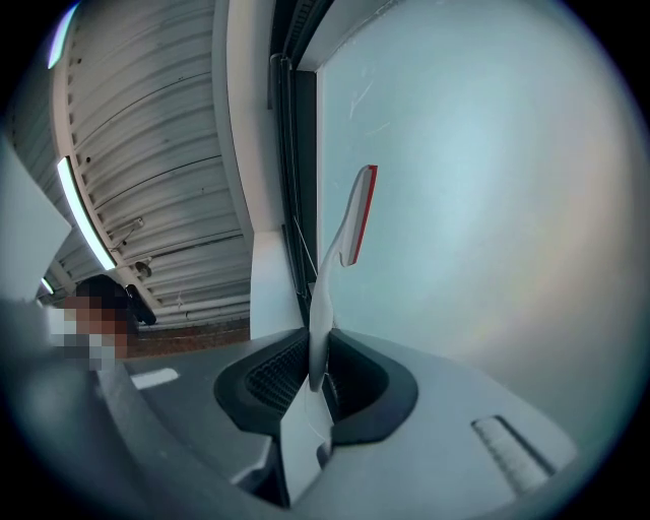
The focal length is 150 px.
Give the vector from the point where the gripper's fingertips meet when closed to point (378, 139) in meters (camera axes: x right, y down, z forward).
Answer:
(0.068, -0.190, 0.048)

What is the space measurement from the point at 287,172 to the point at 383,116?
283 millimetres

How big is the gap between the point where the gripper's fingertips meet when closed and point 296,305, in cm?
64.5

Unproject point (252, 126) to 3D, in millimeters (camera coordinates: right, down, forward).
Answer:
(-454, -772, 719)

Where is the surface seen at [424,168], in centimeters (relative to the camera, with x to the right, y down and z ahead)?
(8.4, -7.5, 11.1)

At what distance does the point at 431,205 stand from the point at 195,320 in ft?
6.99

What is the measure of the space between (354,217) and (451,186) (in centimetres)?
7.9

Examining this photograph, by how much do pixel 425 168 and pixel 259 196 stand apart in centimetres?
111.3

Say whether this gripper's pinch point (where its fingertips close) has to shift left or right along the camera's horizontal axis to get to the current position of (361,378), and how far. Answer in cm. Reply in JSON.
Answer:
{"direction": "right", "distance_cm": 2.5}

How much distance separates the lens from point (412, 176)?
125mm

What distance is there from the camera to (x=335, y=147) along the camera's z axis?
267 millimetres

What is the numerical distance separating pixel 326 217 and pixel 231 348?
1.268 feet

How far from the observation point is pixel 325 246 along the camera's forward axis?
48.6 centimetres

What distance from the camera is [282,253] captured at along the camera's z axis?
0.98 metres

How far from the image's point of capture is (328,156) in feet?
1.02

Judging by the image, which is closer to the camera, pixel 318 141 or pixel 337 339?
pixel 337 339

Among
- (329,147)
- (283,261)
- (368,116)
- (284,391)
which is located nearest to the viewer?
(284,391)

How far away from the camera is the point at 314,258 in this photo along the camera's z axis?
61.0cm

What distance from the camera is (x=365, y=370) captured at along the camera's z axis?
6.7 cm

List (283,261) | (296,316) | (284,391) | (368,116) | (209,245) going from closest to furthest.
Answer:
1. (284,391)
2. (368,116)
3. (296,316)
4. (283,261)
5. (209,245)

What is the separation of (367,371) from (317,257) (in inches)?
21.42

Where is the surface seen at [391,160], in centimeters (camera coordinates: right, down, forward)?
(7.0, -10.1, 14.6)

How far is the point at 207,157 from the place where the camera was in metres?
0.86

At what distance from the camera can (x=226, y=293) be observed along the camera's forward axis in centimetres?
154.7

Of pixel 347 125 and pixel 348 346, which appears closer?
pixel 348 346

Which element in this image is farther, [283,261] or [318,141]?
[283,261]

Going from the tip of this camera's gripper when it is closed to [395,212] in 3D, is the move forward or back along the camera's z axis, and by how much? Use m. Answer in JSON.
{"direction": "forward", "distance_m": 0.055}
